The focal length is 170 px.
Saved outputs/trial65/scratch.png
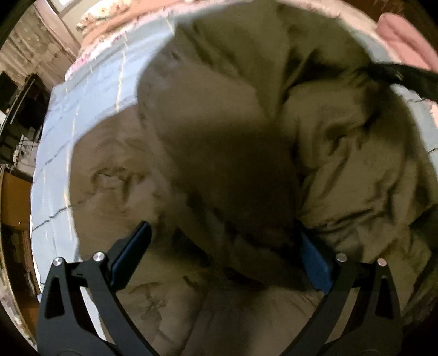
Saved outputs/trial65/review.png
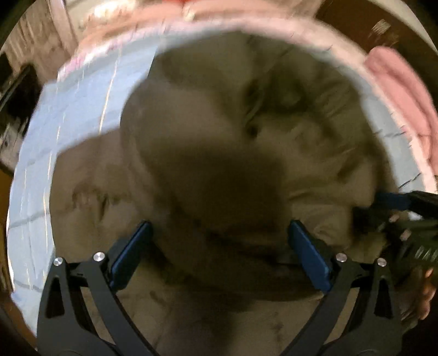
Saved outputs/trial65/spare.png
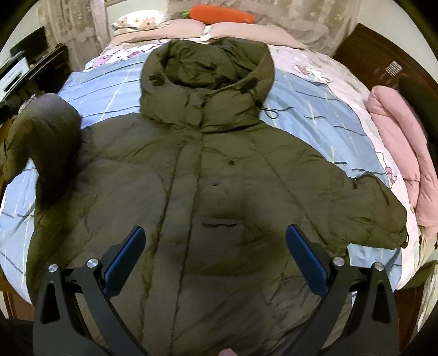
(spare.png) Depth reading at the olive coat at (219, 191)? Close to 28.1 cm.
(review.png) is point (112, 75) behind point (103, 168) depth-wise Yes
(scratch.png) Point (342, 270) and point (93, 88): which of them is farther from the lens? It would be point (93, 88).
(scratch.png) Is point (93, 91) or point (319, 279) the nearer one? Point (319, 279) is the nearer one.
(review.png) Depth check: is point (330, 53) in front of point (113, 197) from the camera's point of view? No
